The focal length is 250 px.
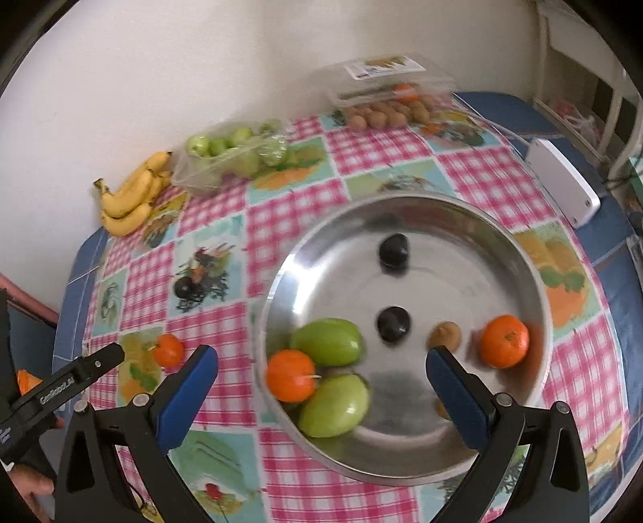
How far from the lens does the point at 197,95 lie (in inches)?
11.73

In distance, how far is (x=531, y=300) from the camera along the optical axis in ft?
0.455

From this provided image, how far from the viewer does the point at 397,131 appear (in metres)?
0.295

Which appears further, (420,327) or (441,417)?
(420,327)

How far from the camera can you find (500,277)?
16.9 cm

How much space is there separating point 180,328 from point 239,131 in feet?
0.997

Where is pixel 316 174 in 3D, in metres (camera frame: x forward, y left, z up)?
(0.283, 0.005, 0.124)

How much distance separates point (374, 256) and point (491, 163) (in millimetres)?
203

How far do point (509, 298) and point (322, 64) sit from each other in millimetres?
414

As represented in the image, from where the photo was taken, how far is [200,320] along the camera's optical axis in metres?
0.242

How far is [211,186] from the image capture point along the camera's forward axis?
30.9cm

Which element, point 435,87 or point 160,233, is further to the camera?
point 160,233

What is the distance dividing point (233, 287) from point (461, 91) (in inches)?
20.58

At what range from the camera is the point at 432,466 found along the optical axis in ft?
0.368

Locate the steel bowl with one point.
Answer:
(535, 282)

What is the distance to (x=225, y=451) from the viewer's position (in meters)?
0.172

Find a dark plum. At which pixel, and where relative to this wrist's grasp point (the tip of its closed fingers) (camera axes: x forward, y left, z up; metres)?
[184,288], offset (0.118, 0.154, 0.023)

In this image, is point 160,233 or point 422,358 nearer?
point 422,358

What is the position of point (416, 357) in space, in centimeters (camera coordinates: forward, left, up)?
(17.3, -7.4, -6.2)
